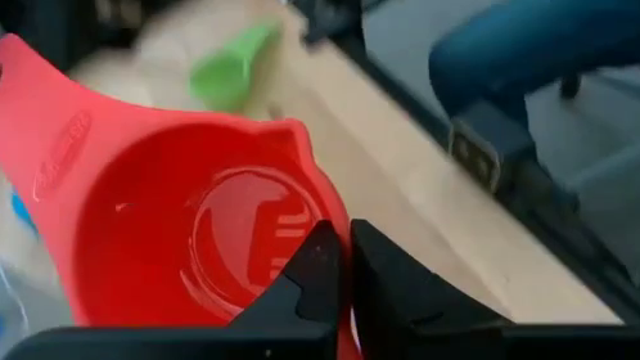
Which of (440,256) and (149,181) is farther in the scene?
(440,256)

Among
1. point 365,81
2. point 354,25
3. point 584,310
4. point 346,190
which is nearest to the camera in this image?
point 584,310

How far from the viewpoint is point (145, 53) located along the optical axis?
0.49 meters

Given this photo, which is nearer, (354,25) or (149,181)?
(149,181)

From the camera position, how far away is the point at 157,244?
13.2 cm

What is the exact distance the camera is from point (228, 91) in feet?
1.24

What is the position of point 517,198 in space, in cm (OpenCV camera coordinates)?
(12.7, 1.2, 27.1)

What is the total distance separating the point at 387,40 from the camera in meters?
1.49

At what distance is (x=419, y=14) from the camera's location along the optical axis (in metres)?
1.51

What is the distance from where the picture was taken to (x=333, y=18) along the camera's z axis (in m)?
0.41

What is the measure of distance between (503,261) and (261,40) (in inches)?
11.61

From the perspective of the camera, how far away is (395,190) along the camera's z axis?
308 millimetres

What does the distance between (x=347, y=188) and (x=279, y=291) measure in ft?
0.83

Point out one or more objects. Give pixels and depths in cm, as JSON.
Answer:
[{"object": "red cup", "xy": [172, 219], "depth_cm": 13.2}]

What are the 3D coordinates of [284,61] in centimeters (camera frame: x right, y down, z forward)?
(-3.5, -11.9, 41.2)

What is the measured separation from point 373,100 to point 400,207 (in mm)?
104

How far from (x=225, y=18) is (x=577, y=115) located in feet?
3.52

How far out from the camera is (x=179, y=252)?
0.13 meters
